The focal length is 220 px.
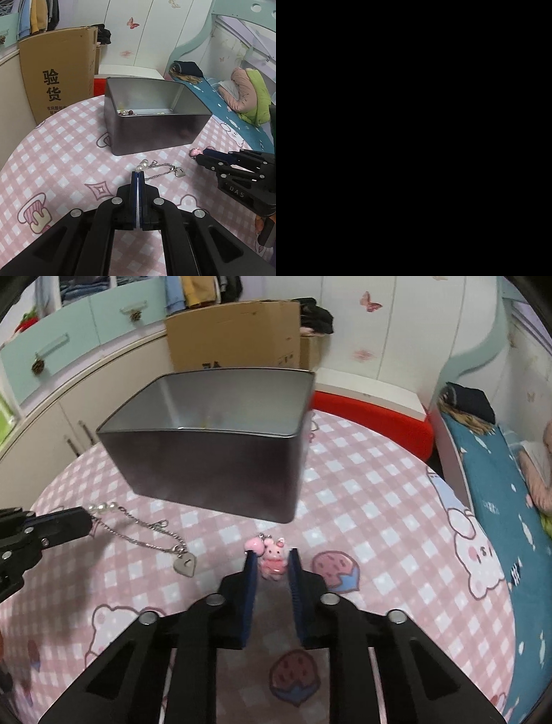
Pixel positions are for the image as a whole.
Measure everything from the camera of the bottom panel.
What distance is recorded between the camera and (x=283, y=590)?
118 millimetres

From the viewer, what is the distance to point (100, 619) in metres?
0.098

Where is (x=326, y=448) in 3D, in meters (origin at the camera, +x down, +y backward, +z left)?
(-0.047, -0.192, -0.046)

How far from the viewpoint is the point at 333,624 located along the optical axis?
6.6 cm

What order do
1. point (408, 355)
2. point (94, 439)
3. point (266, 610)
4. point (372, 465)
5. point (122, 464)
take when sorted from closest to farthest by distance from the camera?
point (266, 610), point (122, 464), point (372, 465), point (94, 439), point (408, 355)

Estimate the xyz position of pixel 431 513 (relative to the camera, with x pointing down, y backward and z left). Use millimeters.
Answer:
(10, -147, -127)

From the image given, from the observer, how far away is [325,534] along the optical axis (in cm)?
14.0

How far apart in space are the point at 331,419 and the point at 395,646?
8.55 inches

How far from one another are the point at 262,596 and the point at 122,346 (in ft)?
3.309

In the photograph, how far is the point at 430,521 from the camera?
142 millimetres

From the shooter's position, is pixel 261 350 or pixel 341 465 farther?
pixel 261 350

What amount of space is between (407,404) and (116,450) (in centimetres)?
122.2

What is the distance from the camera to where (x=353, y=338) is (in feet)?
3.209

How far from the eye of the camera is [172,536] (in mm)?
140

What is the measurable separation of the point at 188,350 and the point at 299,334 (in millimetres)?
466

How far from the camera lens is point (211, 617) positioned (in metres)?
0.067

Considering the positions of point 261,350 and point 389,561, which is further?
point 261,350
